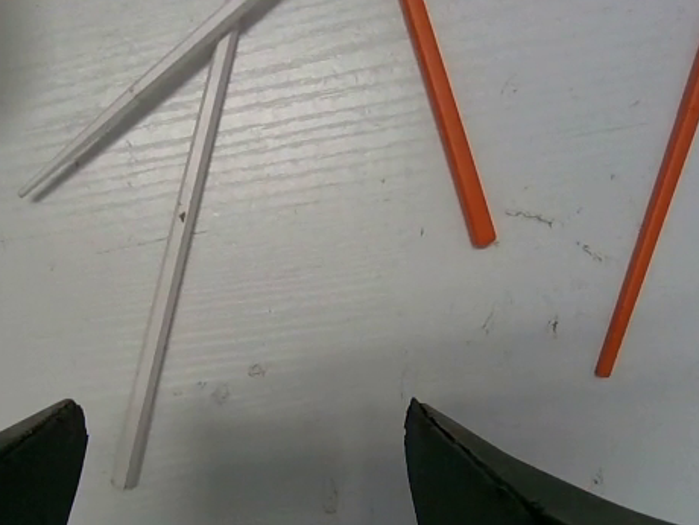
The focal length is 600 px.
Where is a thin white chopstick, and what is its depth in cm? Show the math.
Pixel: (132, 445)
Opposite edges: (123, 487), (224, 38)
Apparent size = √((224 - 123)² + (487 - 38)²) = 460 px
True size ≈ 15.4 cm
Depth = focal length × true size / apparent size = 600 × 15.4 / 460 = 20.1 cm
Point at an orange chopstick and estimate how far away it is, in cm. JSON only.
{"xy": [692, 90], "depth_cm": 17.9}
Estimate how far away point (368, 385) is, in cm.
20.2
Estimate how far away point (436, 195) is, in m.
0.191
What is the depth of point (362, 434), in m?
0.206
